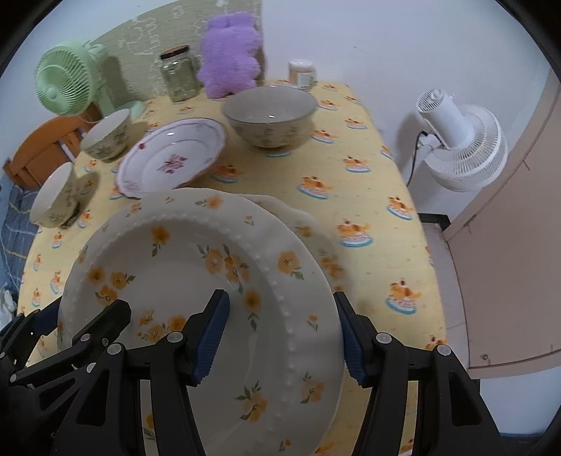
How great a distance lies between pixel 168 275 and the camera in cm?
13.2

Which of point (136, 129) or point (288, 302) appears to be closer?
point (288, 302)

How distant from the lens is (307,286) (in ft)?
0.332

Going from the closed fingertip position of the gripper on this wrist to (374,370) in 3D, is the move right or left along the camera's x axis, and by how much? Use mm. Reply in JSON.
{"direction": "right", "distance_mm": 34}

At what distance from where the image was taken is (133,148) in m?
0.273

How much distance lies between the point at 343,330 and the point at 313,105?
0.269m

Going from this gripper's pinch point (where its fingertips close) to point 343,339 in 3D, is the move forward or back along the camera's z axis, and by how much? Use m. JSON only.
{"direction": "back", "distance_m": 0.041}

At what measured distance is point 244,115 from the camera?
0.913ft

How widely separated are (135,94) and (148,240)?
61.8cm

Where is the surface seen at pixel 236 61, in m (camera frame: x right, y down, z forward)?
(-0.087, -0.365, 0.321)

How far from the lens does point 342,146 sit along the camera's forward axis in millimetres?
301

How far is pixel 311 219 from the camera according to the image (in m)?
0.197

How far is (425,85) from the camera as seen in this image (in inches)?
15.75

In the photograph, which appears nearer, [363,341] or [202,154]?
[363,341]

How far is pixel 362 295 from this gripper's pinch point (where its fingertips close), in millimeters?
106

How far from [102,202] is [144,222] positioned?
0.242 metres

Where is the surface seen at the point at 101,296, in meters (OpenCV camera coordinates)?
(-0.135, 0.042, 0.119)

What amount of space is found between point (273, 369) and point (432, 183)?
1.064 metres

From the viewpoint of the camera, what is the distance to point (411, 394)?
14.3 centimetres

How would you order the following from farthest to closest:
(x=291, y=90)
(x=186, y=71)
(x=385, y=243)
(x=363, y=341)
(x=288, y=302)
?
1. (x=186, y=71)
2. (x=291, y=90)
3. (x=385, y=243)
4. (x=288, y=302)
5. (x=363, y=341)

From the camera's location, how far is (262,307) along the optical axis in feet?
0.360

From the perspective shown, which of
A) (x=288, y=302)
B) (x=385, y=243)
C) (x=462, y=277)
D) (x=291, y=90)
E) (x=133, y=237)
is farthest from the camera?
(x=462, y=277)

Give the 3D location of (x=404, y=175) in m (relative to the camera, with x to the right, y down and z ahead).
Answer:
(0.383, -0.199, 0.558)

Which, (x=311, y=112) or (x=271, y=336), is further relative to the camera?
(x=311, y=112)

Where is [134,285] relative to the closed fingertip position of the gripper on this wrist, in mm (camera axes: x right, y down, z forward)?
(-106, -4, 0)

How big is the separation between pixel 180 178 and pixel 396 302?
305mm

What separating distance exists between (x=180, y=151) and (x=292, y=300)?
11.99 inches
